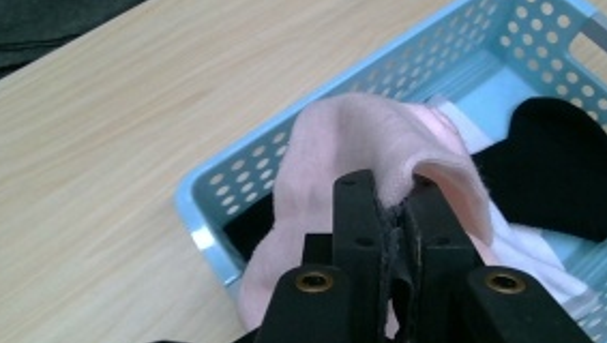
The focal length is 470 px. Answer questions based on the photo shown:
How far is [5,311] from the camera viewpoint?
1.057ft

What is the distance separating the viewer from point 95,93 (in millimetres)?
391

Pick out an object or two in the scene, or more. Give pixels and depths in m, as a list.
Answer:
- soft pale pink sock (369,159): 0.128 m

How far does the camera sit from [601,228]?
29.9 centimetres

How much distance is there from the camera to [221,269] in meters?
0.241

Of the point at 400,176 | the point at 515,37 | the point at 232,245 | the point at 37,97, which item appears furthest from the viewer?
the point at 37,97

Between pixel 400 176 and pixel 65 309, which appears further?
pixel 65 309

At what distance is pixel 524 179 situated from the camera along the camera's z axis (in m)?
0.317

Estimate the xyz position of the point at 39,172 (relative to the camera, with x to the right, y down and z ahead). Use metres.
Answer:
(-0.196, 0.001, 0.364)

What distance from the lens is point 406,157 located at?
10.6 centimetres

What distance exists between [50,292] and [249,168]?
16.5 cm

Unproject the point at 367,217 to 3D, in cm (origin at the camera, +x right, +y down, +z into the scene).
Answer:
(1.3, 0.9, 9.1)

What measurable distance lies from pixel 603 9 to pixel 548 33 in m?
0.131

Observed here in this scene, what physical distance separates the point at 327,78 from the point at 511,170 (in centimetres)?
16.3

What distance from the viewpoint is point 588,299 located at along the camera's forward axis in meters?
0.263

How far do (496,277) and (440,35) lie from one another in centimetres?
28.2

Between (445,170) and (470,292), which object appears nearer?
(470,292)

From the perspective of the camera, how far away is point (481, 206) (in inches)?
5.17
